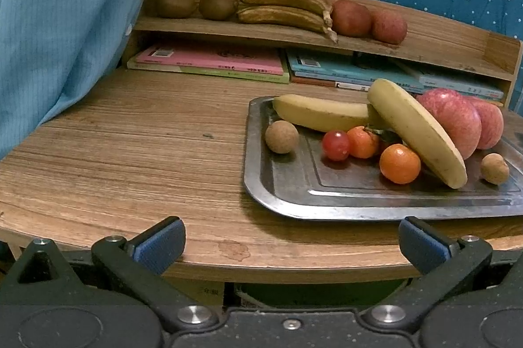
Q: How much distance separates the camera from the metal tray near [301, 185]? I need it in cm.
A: Around 22.8 cm.
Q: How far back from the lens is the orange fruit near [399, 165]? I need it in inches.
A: 9.4 in or so.
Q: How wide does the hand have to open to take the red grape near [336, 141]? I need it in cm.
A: About 2.2 cm across.
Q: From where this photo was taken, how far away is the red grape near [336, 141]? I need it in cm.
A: Approximately 26.0 cm.
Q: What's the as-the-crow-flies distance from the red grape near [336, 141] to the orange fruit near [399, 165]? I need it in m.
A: Roughly 0.054 m in a straight line.
